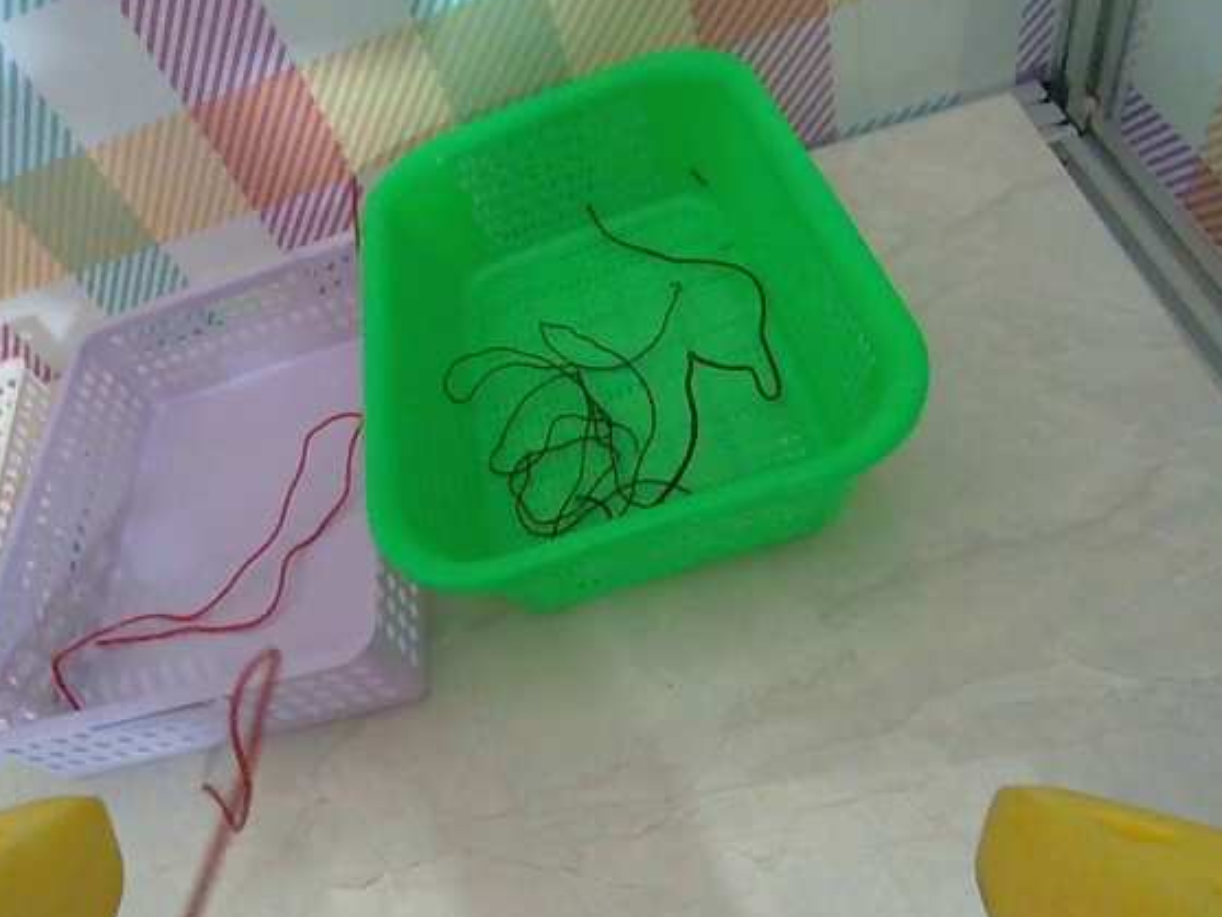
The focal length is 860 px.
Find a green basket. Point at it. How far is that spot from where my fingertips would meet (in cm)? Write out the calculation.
Where the fingertips would meet: pixel (545, 837), depth ≈ 9.3 cm
Green basket: pixel (665, 156), depth ≈ 60.5 cm
Ahead = object depth − fingertip depth = 60.5 − 9.3 = 51.2 cm
Right of the fingertips ≈ 9.3 cm
Down from the fingertips ≈ -28.5 cm
Straight-line distance = √(ahead² + right² + down²) = √(51.2² + 9.3² + (-28.5)²) = 59.3 cm
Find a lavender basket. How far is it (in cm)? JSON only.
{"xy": [187, 404], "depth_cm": 67.8}
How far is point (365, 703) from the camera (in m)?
0.452
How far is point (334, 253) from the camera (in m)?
0.597
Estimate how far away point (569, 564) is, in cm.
37.2
